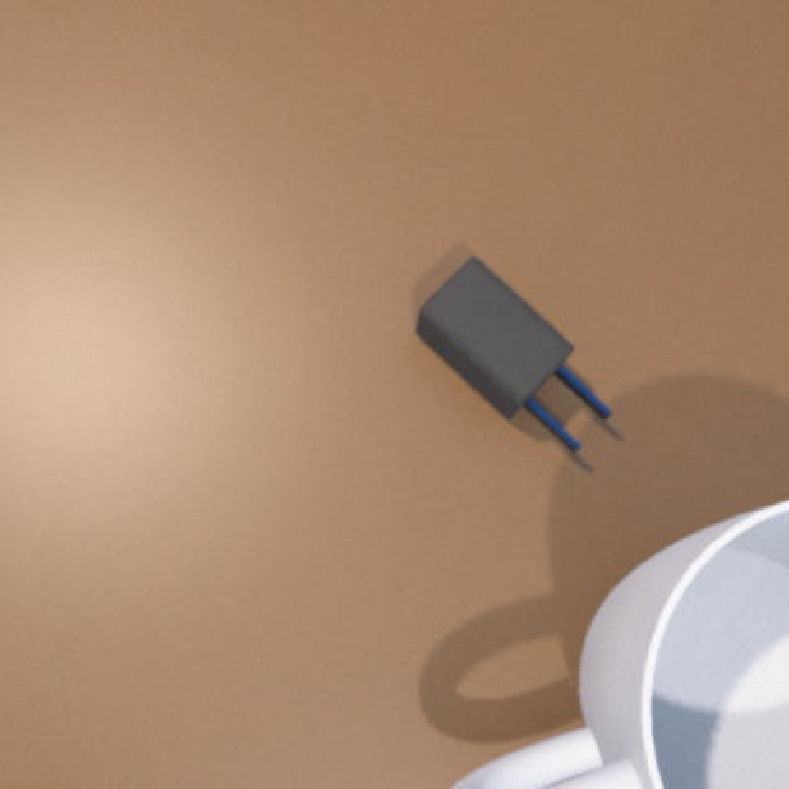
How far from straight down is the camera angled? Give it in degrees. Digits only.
13
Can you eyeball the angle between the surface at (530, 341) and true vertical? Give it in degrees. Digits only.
90
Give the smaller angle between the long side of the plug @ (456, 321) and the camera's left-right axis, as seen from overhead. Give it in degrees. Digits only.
44
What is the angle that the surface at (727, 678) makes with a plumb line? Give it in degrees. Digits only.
90
